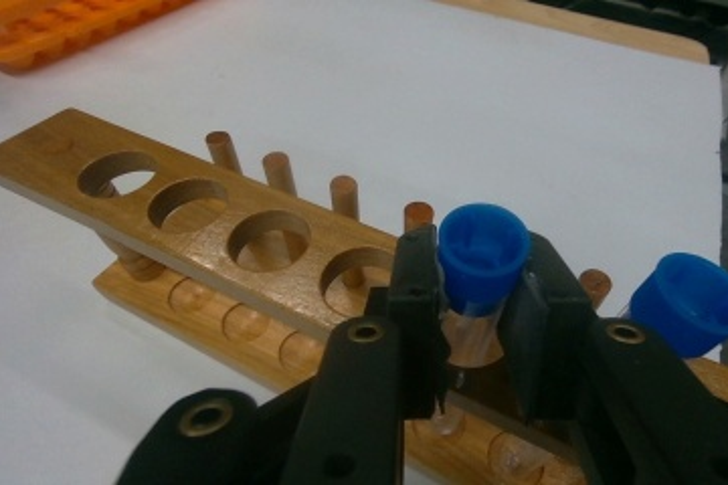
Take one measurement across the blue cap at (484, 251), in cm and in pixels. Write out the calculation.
Actual span ≈ 2.2 cm
Opposite edges: (484, 205), (484, 314)
Span in the image = 314 − 205 = 109 px
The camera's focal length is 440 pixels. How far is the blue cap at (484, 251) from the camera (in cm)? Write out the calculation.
Distance from the camera = focal length × actual span / span in the image = 440 × 2.2 / 109 = 8.9 cm
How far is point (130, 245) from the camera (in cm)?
12.8
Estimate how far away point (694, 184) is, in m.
0.276
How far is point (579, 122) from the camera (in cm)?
31.2
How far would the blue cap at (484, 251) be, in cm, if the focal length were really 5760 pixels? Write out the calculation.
Distance from the camera = focal length × actual span / span in the image = 5760 × 2.2 / 109 = 116.3 cm
